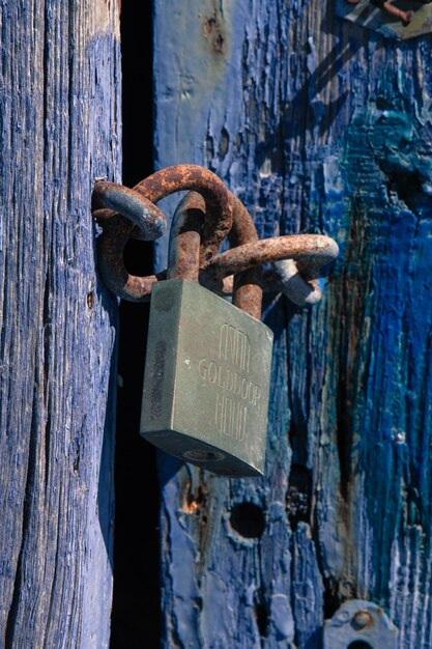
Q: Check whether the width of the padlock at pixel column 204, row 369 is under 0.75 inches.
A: nope
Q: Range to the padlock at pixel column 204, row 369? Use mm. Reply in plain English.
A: Measured from the camera, the padlock at pixel column 204, row 369 is 445 millimeters away.
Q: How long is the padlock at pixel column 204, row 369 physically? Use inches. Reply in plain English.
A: The physical length of the padlock at pixel column 204, row 369 comes to roughly 2.8 inches.
